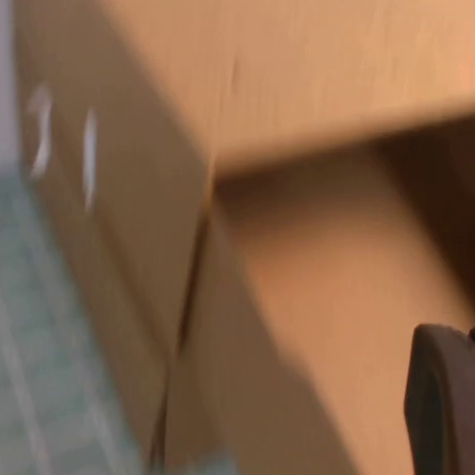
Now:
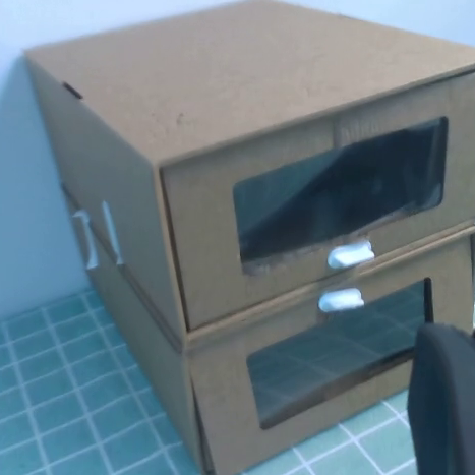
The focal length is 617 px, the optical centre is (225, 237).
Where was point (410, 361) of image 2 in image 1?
hidden
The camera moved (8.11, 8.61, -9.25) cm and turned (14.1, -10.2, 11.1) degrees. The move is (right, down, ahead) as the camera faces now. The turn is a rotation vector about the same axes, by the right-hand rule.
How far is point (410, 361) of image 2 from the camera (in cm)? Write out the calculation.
Same point in image 1: hidden, so can't triangulate
Depth by eye ≈ 55.2 cm
